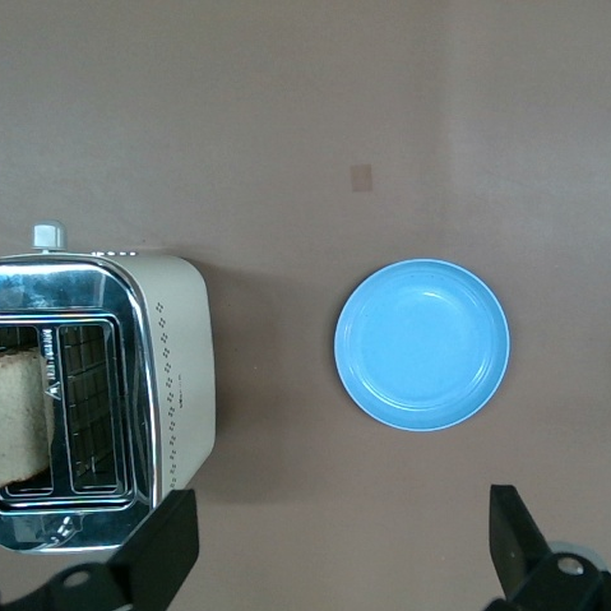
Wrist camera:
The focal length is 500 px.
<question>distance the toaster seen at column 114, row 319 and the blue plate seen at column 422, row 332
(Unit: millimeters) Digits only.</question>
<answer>320</answer>
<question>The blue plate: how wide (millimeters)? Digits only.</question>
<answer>199</answer>
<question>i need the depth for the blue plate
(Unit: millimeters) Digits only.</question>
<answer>573</answer>
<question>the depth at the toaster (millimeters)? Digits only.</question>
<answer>388</answer>
